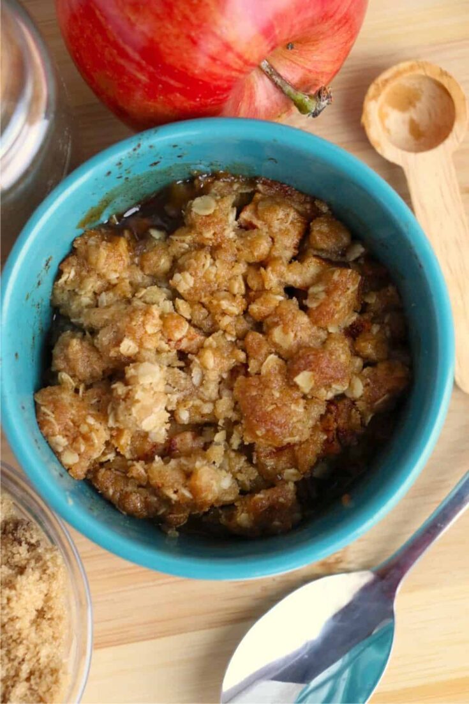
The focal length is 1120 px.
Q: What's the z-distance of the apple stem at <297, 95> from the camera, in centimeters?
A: 23.1
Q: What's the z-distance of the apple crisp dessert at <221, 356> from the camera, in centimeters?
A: 23.1
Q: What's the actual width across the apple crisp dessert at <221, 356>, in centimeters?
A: 8.0
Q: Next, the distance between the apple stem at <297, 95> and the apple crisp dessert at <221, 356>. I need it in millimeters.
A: 56
